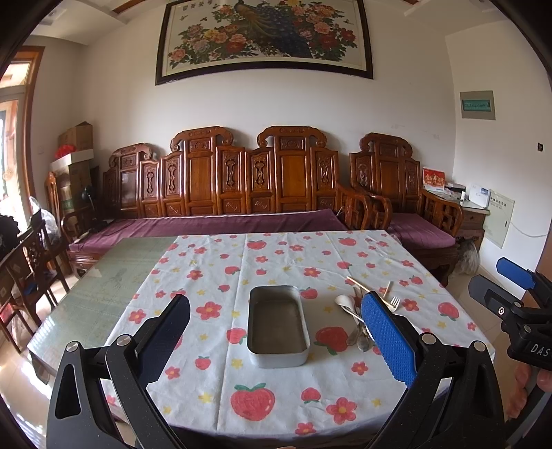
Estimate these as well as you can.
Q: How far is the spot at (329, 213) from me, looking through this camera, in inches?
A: 58.6 in
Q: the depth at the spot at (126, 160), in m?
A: 1.450 m
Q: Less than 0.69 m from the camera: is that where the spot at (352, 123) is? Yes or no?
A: no
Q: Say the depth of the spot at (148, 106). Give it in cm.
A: 132.8 cm
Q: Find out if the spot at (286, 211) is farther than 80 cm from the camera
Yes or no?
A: yes
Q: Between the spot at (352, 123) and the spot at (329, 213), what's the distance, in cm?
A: 77.7 cm
